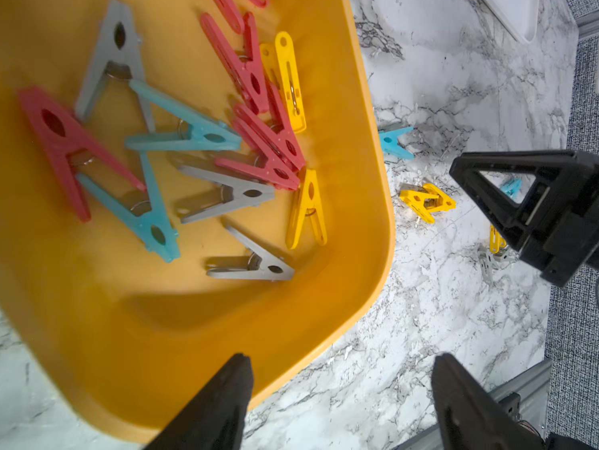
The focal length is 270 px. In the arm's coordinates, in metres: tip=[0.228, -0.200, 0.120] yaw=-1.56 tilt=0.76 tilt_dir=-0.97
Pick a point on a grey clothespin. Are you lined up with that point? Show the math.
Grey clothespin: at (117, 59)
Spot straight below the gripper: (238, 286)
Offset right in the image ≈ -0.056 m
Offset up in the image ≈ 0.116 m
Image right, in the arm's axes = (cos(yaw), sin(yaw)) = (cos(-1.56), sin(-1.56)) = (0.011, -1.000)
Image up, in the arm's axes = (-sin(yaw), cos(yaw)) = (1.000, 0.011)
Move = offset right · image right + offset up · image up = -0.056 · (0.011, -1.000) + 0.116 · (1.000, 0.011) = (0.115, 0.057) m
Target = tip + move = (0.228, -0.200) + (0.115, 0.057) = (0.343, -0.143) m
Distance to move = √(0.115² + 0.057²) = 0.128 m
Lined up (within 0.02 m)? 0.128 ≥ 0.02, so no
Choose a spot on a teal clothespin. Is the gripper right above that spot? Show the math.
Teal clothespin: at (151, 226)
Spot straight below the gripper: (238, 286)
Offset right in the image ≈ -0.046 m
Offset up in the image ≈ 0.041 m
Image right, in the arm's axes = (cos(yaw), sin(yaw)) = (cos(-1.56), sin(-1.56)) = (0.011, -1.000)
Image up, in the arm's axes = (-sin(yaw), cos(yaw)) = (1.000, 0.011)
Move = offset right · image right + offset up · image up = -0.046 · (0.011, -1.000) + 0.041 · (1.000, 0.011) = (0.040, 0.046) m
Target = tip + move = (0.228, -0.200) + (0.040, 0.046) = (0.268, -0.154) m
Distance to move = √(0.040² + 0.046²) = 0.061 m
Lined up (within 0.02 m)? 0.061 ≥ 0.02, so no
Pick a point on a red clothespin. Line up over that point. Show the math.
Red clothespin: at (63, 138)
Spot straight below the gripper: (238, 286)
Offset right in the image ≈ -0.075 m
Offset up in the image ≈ 0.080 m
Image right, in the arm's axes = (cos(yaw), sin(yaw)) = (cos(-1.56), sin(-1.56)) = (0.011, -1.000)
Image up, in the arm's axes = (-sin(yaw), cos(yaw)) = (1.000, 0.011)
Move = offset right · image right + offset up · image up = -0.075 · (0.011, -1.000) + 0.080 · (1.000, 0.011) = (0.079, 0.076) m
Target = tip + move = (0.228, -0.200) + (0.079, 0.076) = (0.307, -0.124) m
Distance to move = √(0.079² + 0.076²) = 0.110 m
Lined up to begin with (within 0.02 m)? 0.110 ≥ 0.02, so no
